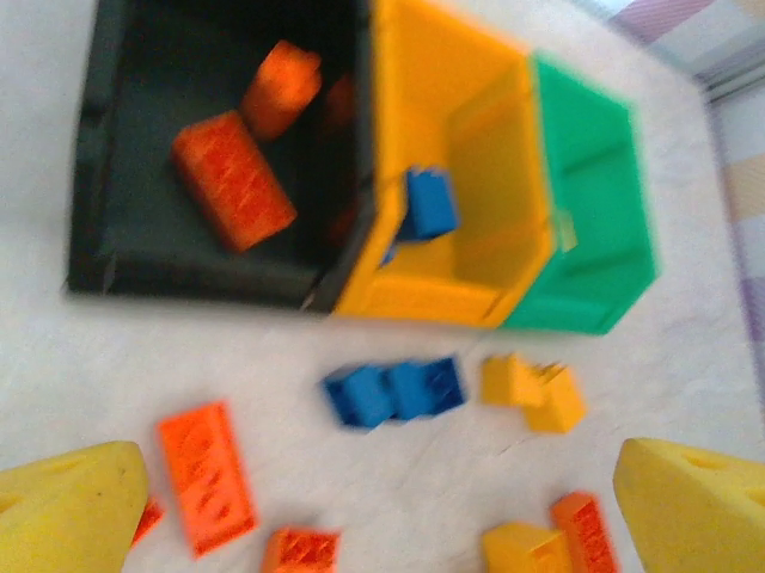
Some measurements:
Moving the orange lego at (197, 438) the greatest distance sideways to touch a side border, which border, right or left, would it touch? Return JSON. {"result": "right"}
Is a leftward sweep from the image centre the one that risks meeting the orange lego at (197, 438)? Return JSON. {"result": "yes"}
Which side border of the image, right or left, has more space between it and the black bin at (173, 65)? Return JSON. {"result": "right"}
